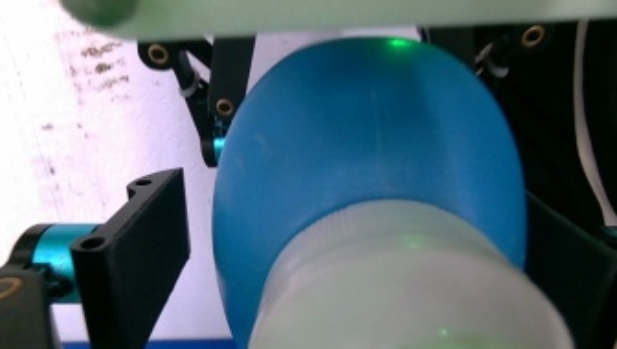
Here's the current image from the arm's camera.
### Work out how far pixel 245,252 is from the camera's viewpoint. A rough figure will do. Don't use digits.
Seventy-six millimetres

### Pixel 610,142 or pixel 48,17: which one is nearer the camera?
Pixel 48,17

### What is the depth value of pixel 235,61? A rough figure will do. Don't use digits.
One hundred thirty-four millimetres

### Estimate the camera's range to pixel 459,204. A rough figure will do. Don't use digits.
Seventy-two millimetres

